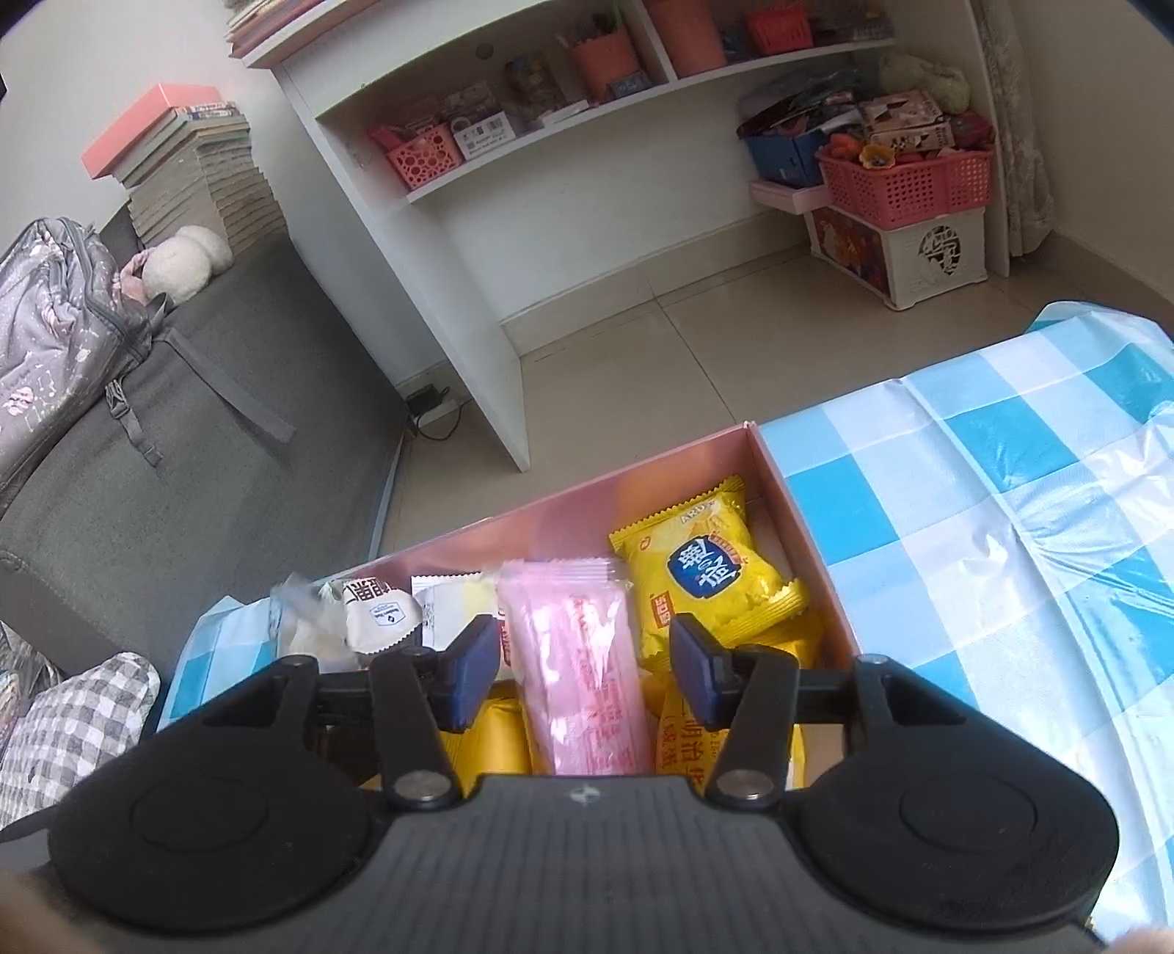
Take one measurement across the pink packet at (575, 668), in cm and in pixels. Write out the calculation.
Real size ≈ 4.0 cm
Endpoints: (516, 677), (636, 659)
Size in the image = √((636 − 516)² + (677 − 659)²) = 121 px
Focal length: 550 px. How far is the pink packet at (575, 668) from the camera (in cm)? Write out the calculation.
Distance = focal length × real size ÷ size in the image = 550 × 4.0 ÷ 121 = 18.2 cm
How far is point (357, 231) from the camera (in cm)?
91.2
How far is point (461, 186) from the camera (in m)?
0.925
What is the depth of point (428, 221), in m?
0.852
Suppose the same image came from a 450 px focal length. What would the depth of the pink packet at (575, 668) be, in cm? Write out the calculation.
Distance = focal length × real size ÷ size in the image = 450 × 4.0 ÷ 121 = 14.9 cm
